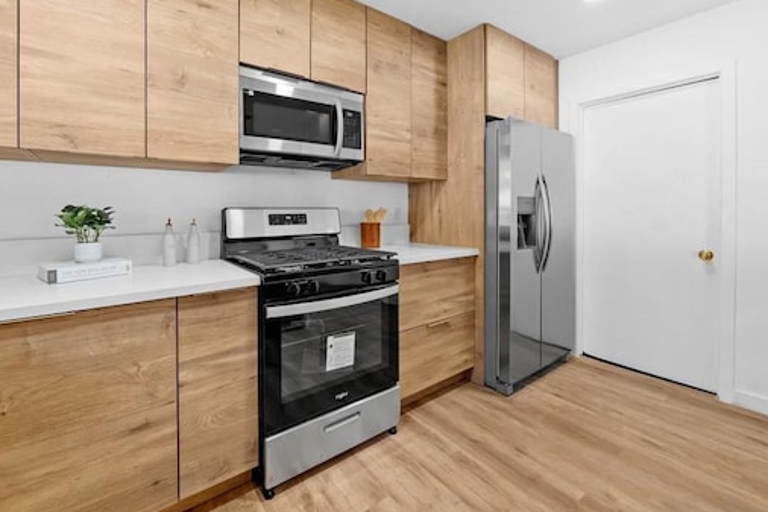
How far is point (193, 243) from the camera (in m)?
1.85
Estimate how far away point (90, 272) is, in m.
1.41
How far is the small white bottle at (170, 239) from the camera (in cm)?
176.5
